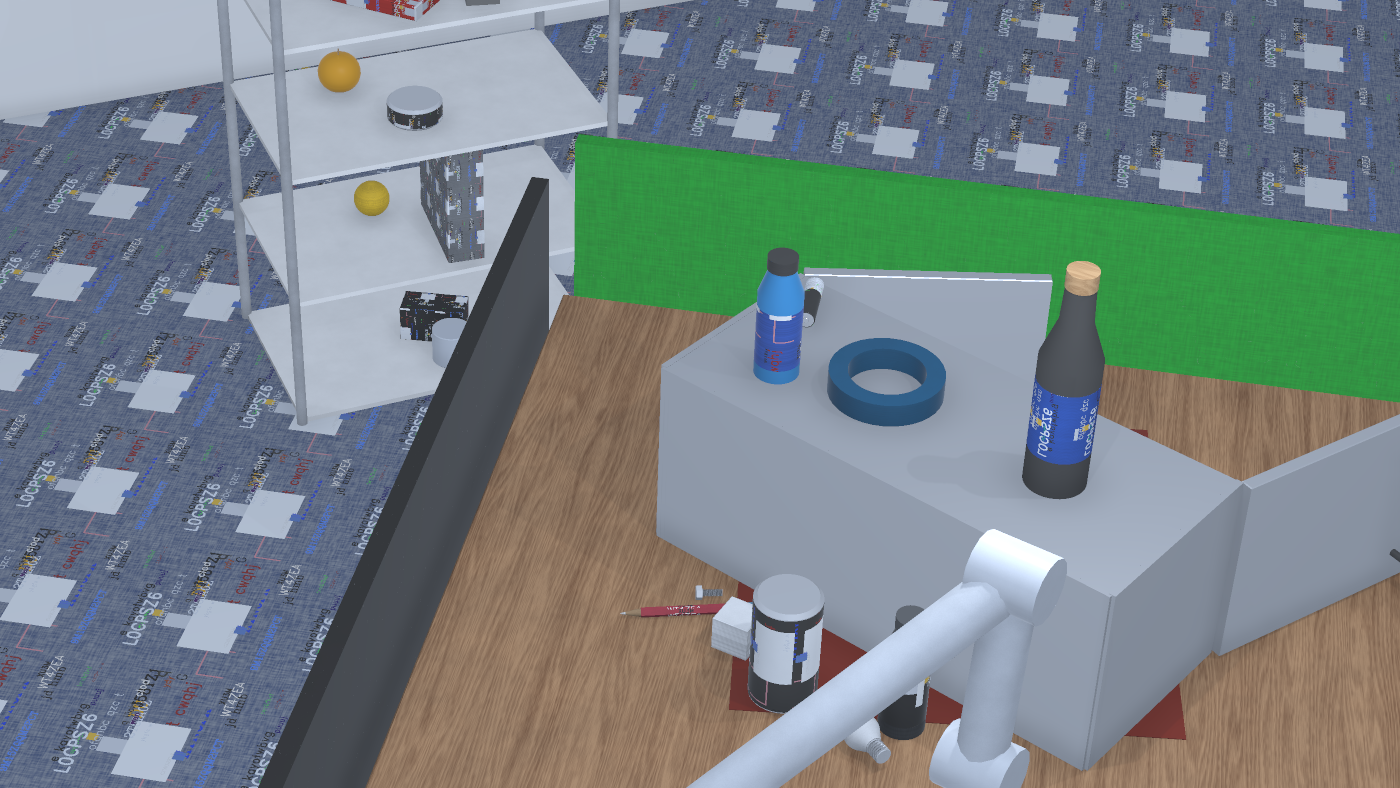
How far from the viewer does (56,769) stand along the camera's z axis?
3585 millimetres

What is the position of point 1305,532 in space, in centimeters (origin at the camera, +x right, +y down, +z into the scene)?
(58.1, 13.3, 258.6)

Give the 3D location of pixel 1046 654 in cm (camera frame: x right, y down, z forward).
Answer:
(31.4, 23.6, 244.4)

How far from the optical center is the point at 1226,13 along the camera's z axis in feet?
17.883

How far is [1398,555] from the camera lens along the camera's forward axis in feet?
8.822

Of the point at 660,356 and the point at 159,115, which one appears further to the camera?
the point at 159,115

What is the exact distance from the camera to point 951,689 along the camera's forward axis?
100.37 inches

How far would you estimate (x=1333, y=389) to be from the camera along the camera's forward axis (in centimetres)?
310.7

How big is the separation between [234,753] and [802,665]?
1357 millimetres

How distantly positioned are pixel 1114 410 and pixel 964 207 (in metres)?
0.297

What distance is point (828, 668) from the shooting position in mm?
2584

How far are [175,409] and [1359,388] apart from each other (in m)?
1.953

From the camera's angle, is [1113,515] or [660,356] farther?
[660,356]

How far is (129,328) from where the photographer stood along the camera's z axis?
4.420 meters

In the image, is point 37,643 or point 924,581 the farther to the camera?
point 37,643

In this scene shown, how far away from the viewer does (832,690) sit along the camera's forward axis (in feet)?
6.917

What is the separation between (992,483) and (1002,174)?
8.160 feet

